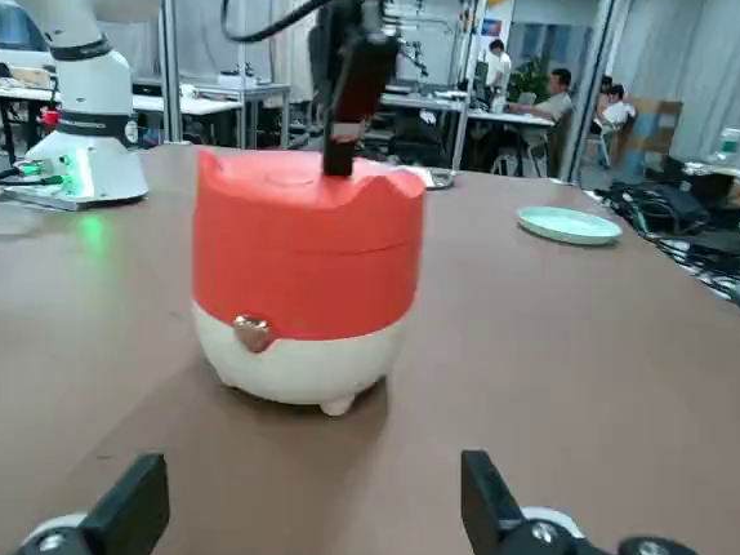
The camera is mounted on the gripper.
Does the direction the gripper faces take it within 2 inches of the lid at (271, 200)? Reply YES or NO. Answer: NO
How far ahead of the fingertips is the lid at (271, 200), measured along the gripper's pointing direction? Answer: 6.1 inches
